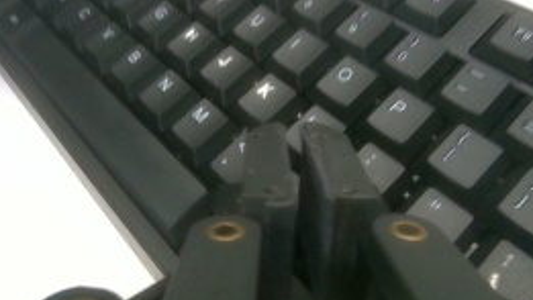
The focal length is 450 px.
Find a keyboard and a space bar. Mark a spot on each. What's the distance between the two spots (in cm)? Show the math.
Keyboard: pixel (184, 17), depth ≈ 16.0 cm
Space bar: pixel (164, 188), depth ≈ 12.6 cm
Gap across the image ≈ 5.7 cm
Depth gap = 16.0 - 12.6 = 3.4 cm
Straight-line distance = sqrt(gap across the image^2 + depth gap^2) = sqrt(5.7^2 + 3.4^2) = 6.6 cm
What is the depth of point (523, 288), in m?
0.092
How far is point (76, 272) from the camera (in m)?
0.138
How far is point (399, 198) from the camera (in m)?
0.110
